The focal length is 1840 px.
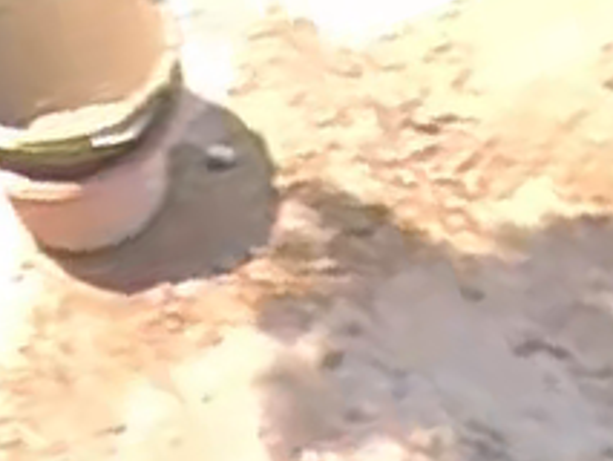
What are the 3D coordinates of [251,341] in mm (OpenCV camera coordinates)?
(-51, 103, 1714)

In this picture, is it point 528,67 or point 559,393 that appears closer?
point 559,393

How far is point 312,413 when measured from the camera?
5.464 ft

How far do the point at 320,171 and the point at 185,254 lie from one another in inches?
6.50

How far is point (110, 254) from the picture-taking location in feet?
5.846

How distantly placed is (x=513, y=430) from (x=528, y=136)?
34.6 centimetres

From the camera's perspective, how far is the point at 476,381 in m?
1.691

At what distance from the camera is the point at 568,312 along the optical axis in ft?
5.736

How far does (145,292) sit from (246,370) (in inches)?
5.14

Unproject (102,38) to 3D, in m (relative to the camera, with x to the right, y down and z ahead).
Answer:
(-0.188, -0.177, 1.691)

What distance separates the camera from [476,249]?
179.9 centimetres

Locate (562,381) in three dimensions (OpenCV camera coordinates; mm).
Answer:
(229, 137, 1694)

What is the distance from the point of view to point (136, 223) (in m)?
1.805

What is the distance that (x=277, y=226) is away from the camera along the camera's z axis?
1792mm

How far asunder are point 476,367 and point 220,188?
0.316 meters

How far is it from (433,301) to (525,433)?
0.552 feet

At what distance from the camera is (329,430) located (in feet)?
5.430

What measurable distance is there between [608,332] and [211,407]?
1.224 feet

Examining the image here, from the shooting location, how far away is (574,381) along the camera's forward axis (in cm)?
169.5
